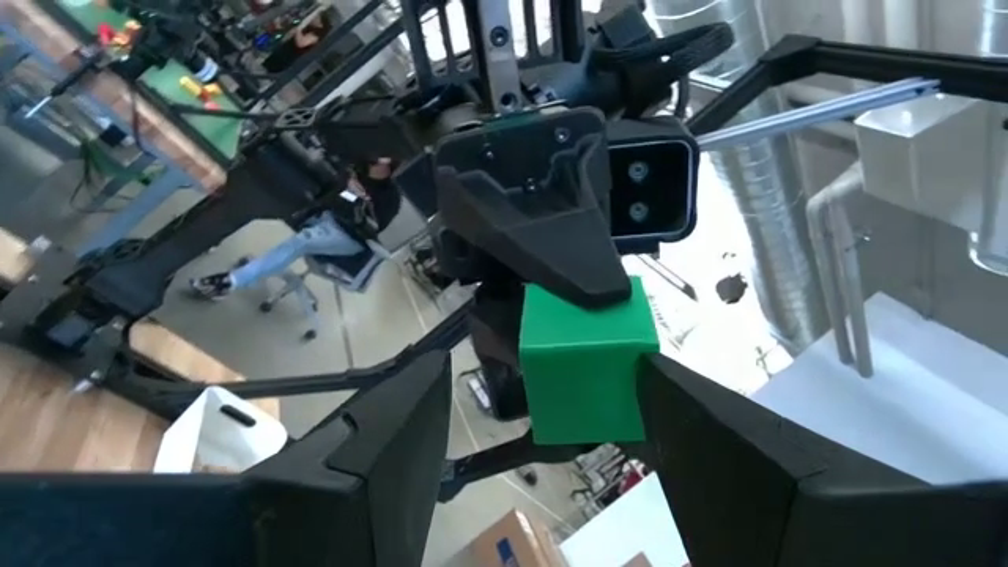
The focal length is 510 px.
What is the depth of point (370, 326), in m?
4.035
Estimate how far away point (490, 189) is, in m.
0.175
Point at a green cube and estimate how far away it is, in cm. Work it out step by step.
Pixel: (583, 345)
Opposite edges: (588, 310), (592, 441)
Apparent size = sqrt((592 - 588)^2 + (441 - 310)^2) = 131 px
Real size: about 3.2 cm
Distance = focal length * real size / apparent size = 510 * 3.2 / 131 = 12.5 cm
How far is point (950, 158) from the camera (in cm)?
187.3
